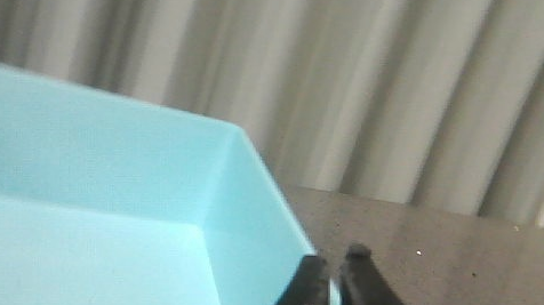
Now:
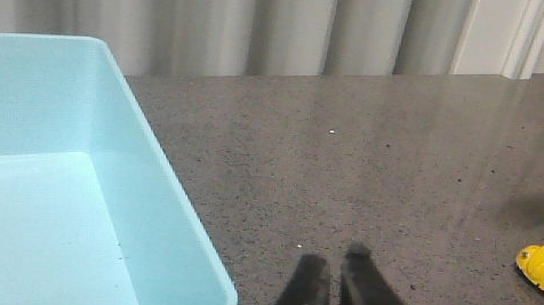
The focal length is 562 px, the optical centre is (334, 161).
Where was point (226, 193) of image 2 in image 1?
hidden
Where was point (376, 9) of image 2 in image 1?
[467, 152]
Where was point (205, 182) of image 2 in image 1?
hidden
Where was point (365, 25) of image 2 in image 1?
[454, 165]
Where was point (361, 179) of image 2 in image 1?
[447, 298]
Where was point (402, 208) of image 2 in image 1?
out of view
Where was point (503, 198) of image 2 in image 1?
out of view
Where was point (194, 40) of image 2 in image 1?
[299, 156]
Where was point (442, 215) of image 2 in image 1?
out of view
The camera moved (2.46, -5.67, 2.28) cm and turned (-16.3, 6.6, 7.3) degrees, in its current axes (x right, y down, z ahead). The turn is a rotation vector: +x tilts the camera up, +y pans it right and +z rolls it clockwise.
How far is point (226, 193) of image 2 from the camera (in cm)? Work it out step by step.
In image 1: hidden, so can't triangulate
Depth by eye ≈ 47.8 cm
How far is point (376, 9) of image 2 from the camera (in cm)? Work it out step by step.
In image 1: (467, 152)
Lens distortion: small
With the camera's turn undone = (467, 152) rotated by (16.3, -6.6, -7.3) degrees = (392, -25)
Disparity in y = -25 − 9 = -34 px
Pixels from centre = -25 − 161 = -186 px
Depth = (focal length × move down − pixels from centre × move ahead) ÷ disparity = (562 × (-5.67) − (-186) × 2.28) ÷ (-34) = (-3186.54 − (-424.08)) ÷ (-34) = -2762.46 ÷ (-34) = 81.2 cm
